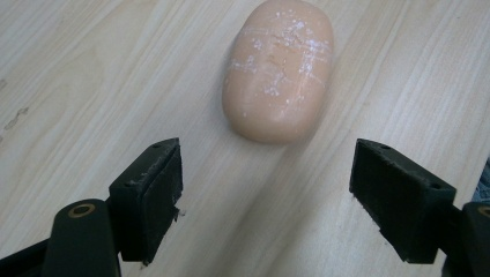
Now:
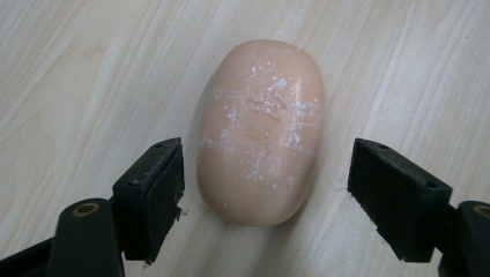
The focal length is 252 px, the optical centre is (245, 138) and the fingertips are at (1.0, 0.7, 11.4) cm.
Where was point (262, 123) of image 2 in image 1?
[281, 53]
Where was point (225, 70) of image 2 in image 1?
[255, 15]
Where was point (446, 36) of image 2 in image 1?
[441, 15]
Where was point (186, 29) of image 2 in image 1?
out of view
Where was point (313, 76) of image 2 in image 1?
[325, 24]
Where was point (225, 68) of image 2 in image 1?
[255, 13]
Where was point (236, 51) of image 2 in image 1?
[264, 3]
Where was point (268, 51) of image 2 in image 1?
[290, 2]
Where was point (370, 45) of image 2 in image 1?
[375, 17]
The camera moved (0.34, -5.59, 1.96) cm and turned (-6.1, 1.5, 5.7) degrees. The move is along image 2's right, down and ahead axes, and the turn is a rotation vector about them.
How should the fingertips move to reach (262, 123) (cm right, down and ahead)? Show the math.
In image 1: (281, 53)
Lens distortion: small
Without the rotation = (281, 53) rotated by (6.1, -1.5, -5.7) degrees = (265, 19)
Disparity in y = 19 - 123 = -104 px
Pixels from centre = 19 - 138 = -119 px
Depth = (focal length · move down - pixels from centre · move ahead) / disparity = (252 · (-5.59) - (-119) · 1.96) / (-104) = (-1408.68 - (-233.24)) / (-104) = -1175.44 / (-104) = 11.3 cm
Right of the camera = (x - centre x) · depth / focal length = (262 - 245) · 11.3 / 252 = 0.8 cm
Down from the camera = (y - centre y) · depth / focal length = (123 - 138) · 11.3 / 252 = -0.7 cm
From the fingertips = (right, down, depth) - fingertips = (0.8, -0.7, 11.3) - (1.0, 0.7, 11.4) = (-0.2, -1.4, -0.1) cm
Between the fingers? maybe
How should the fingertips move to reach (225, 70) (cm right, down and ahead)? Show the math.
In image 1: (255, 15)
Lens distortion: small
Without the rotation = (255, 15) rotated by (6.1, -1.5, -5.7) degrees = (234, -20)
Disparity in y = -20 - 70 = -90 px
Pixels from centre = -20 - 138 = -158 px
Depth = (focal length · move down - pixels from centre · move ahead) / disparity = (252 · (-5.59) - (-158) · 1.96) / (-90) = (-1408.68 - (-309.68)) / (-90) = -1099 / (-90) = 12.2 cm
Right of the camera = (x - centre x) · depth / focal length = (225 - 245) · 12.2 / 252 = -1.0 cm
Down from the camera = (y - centre y) · depth / focal length = (70 - 138) · 12.2 / 252 = -3.3 cm
From the fingertips = (right, down, depth) - fingertips = (-1.0, -3.3, 12.2) - (1.0, 0.7, 11.4) = (-2.0, -4.0, 0.8) cm
Between the fingers? no
